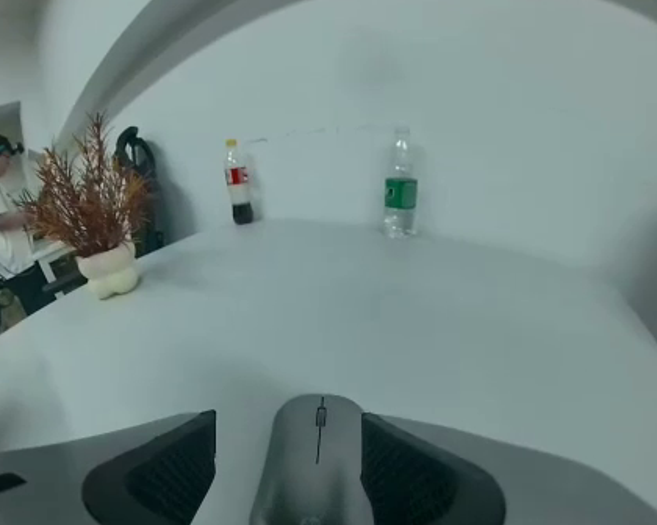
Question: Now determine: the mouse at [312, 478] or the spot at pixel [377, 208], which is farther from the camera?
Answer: the spot at pixel [377, 208]

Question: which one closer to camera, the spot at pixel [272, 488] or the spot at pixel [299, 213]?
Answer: the spot at pixel [272, 488]

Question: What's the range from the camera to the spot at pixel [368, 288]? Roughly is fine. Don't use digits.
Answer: three hundred nine millimetres

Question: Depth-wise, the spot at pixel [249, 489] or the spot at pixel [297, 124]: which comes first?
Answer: the spot at pixel [249, 489]

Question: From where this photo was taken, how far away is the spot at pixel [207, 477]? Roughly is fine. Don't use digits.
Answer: sixty millimetres

